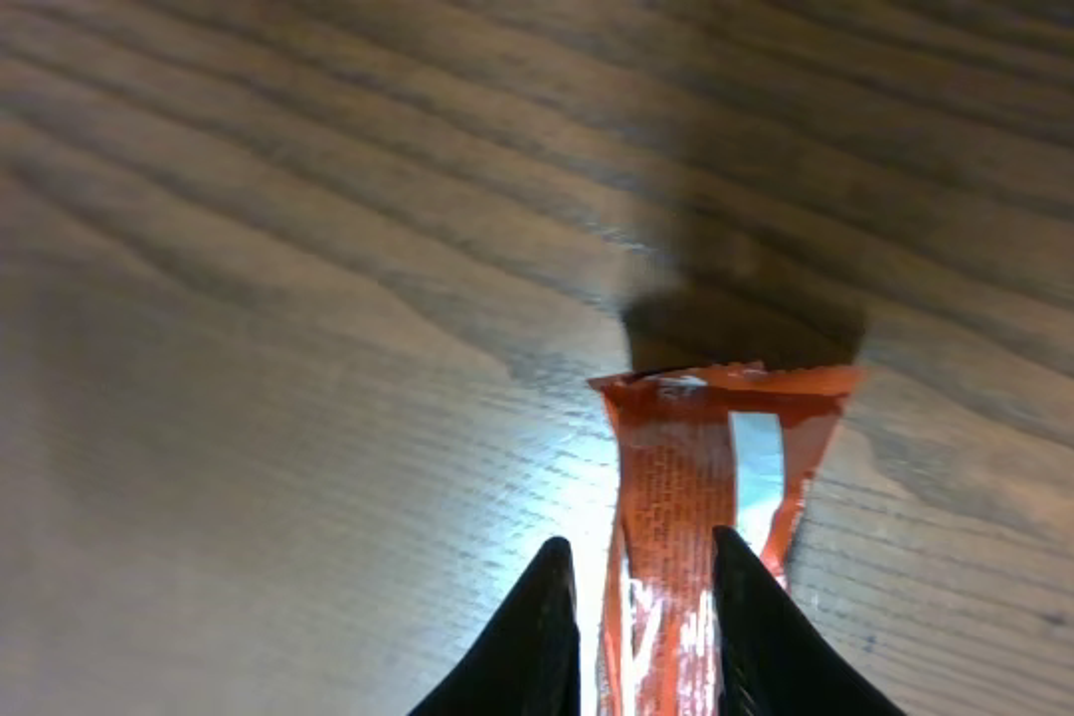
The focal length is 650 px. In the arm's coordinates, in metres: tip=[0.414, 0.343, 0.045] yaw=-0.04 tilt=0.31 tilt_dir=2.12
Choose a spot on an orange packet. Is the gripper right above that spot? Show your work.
Orange packet: pixel (691, 458)
Where the gripper would land: (646, 531)
Gap right in the picture ≈ 0.007 m
Gap up in the picture ≈ 0.013 m
Picture right, in the arm's axes = (cos(yaw), sin(yaw)) = (cos(-0.04), sin(-0.04)) = (0.999, -0.040)
Picture up, in the arm's axes = (-sin(yaw), cos(yaw)) = (0.040, 0.999)
Move = gap right · picture right + gap up · picture up = 0.007 · (0.999, -0.040) + 0.013 · (0.040, 0.999) = (0.008, 0.013) m
New position = tip + move = (0.414, 0.343) + (0.008, 0.013) = (0.422, 0.356) m
Length of the move = √(0.008² + 0.013²) = 0.015 m
Lined up (within 0.02 m)? 0.015 < 0.02, so yes
